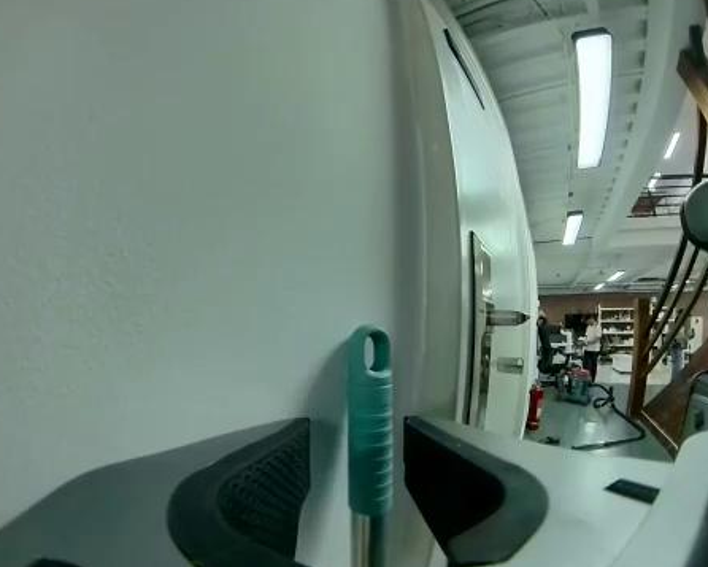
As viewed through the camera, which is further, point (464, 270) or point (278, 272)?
point (464, 270)

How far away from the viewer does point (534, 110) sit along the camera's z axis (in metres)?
1.457

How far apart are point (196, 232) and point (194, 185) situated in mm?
18

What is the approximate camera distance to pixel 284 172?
0.354 ft

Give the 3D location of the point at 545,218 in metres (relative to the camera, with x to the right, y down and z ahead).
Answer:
(3.136, -1.139, 3.275)

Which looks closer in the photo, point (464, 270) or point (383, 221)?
point (383, 221)

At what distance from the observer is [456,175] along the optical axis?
20.1 cm

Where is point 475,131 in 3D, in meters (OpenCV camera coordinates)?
(0.295, -0.383, 0.505)

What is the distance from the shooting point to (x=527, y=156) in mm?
2037

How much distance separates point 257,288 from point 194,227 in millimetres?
34

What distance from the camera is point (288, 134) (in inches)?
4.33

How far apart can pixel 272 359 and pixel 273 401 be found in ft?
0.075

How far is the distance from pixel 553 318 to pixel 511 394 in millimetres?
6137

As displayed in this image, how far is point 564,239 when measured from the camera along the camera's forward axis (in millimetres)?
3106

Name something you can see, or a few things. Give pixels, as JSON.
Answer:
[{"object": "teal grip", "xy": [370, 416]}, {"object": "mop", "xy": [367, 504]}]

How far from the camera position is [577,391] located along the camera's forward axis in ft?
8.641

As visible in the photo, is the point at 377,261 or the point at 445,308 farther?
the point at 445,308

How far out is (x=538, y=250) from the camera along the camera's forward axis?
4.418m
